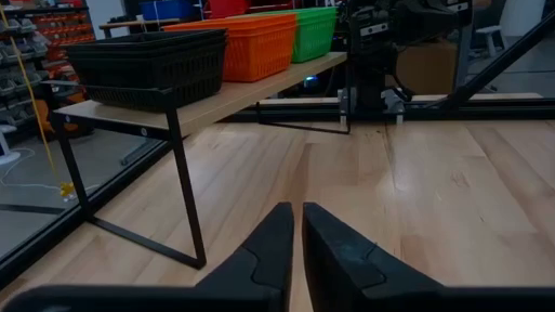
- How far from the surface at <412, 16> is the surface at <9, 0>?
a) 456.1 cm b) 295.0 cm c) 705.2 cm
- a)
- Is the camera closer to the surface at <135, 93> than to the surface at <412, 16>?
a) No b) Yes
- b)
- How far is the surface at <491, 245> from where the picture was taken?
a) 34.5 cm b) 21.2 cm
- a)
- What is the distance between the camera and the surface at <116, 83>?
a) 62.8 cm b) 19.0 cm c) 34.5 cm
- c)
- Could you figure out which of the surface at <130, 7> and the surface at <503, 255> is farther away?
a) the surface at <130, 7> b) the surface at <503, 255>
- a)
